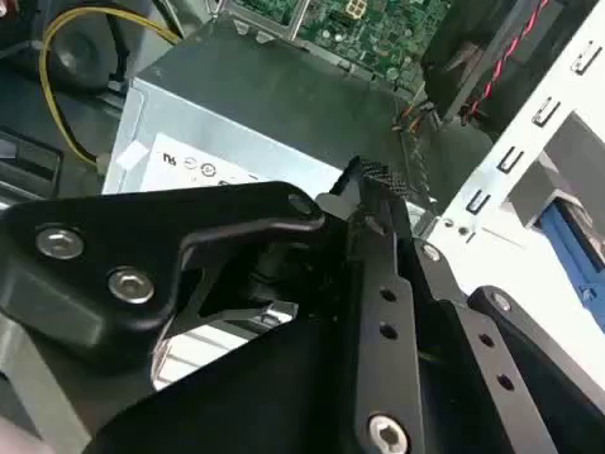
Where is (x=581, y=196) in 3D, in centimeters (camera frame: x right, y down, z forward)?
(15.9, -1.7, 27.5)

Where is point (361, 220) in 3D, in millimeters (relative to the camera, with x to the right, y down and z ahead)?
(15, -2, 123)

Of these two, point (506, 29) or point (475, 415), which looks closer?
point (475, 415)

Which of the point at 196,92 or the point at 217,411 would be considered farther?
the point at 196,92

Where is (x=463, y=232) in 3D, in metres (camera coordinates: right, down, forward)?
(0.069, 0.002, 0.212)

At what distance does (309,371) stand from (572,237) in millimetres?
290

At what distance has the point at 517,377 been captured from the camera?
85mm

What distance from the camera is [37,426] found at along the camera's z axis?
2.87 inches

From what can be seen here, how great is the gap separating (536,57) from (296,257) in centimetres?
12.8

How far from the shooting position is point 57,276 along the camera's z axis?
69 mm

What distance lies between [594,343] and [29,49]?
21.05 inches

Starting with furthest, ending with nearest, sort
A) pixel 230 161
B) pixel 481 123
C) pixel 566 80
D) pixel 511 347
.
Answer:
pixel 230 161 > pixel 481 123 > pixel 566 80 > pixel 511 347

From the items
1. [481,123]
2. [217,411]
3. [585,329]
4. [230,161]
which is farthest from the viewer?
[585,329]

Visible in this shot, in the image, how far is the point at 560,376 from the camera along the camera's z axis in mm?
96

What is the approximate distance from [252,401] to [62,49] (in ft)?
1.16

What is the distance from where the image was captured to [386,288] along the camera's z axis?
9.5 centimetres

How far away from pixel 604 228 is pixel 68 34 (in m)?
0.35

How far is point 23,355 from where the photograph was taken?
74 millimetres

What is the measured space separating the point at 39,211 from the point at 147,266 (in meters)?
0.02

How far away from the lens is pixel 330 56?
12.97 inches

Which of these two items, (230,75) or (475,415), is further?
(230,75)

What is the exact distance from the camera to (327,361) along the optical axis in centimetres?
8.2

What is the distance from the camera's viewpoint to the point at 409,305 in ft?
0.31
